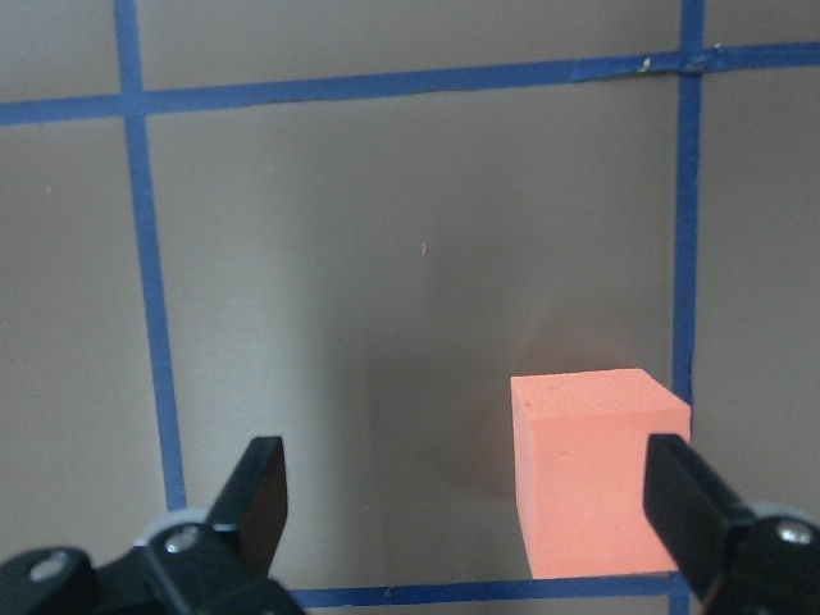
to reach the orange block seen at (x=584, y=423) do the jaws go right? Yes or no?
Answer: Yes.
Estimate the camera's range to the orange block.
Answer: 21.7 centimeters.
